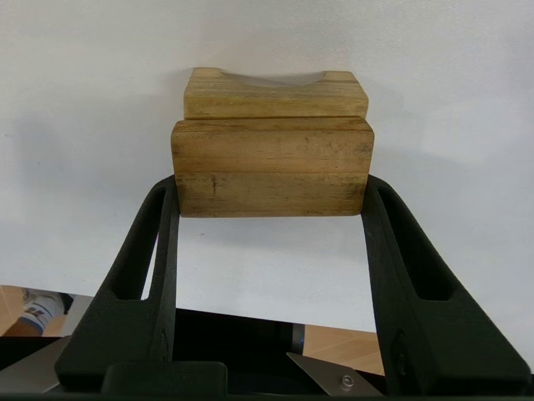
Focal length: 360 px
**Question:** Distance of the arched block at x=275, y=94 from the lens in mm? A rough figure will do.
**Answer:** 126

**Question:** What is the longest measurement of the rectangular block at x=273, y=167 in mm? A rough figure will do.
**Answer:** 68

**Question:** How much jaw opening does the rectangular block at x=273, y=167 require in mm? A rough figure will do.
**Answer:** 35

